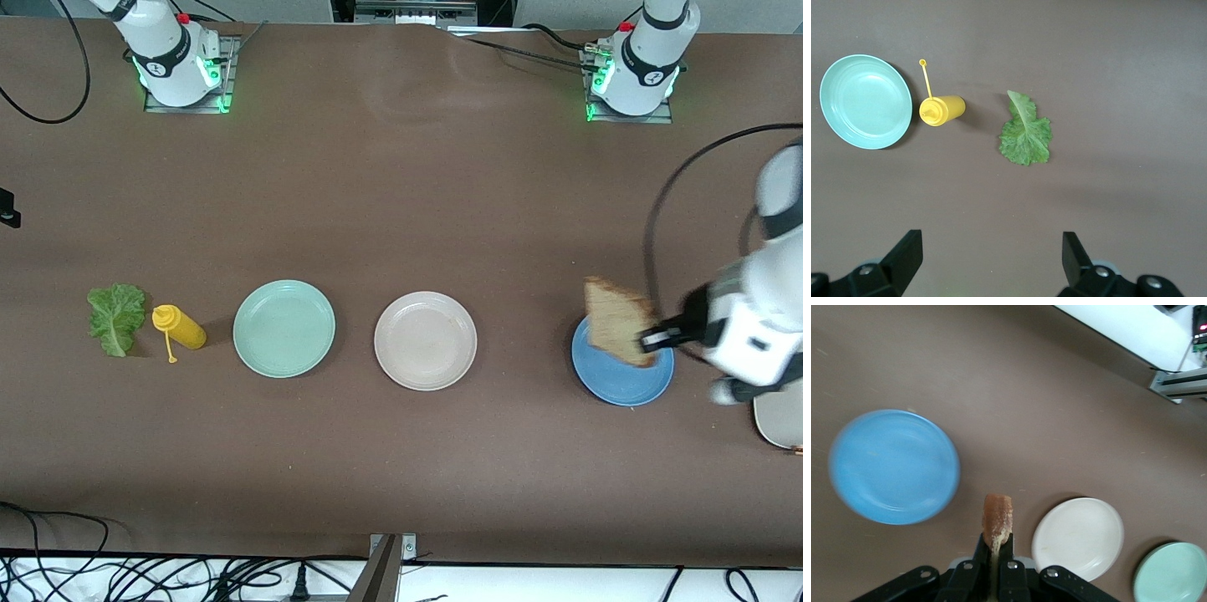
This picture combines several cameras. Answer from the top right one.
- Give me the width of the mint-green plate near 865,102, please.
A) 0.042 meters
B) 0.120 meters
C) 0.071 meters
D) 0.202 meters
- D
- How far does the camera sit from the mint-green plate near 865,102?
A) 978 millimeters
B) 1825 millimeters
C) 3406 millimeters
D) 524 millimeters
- D
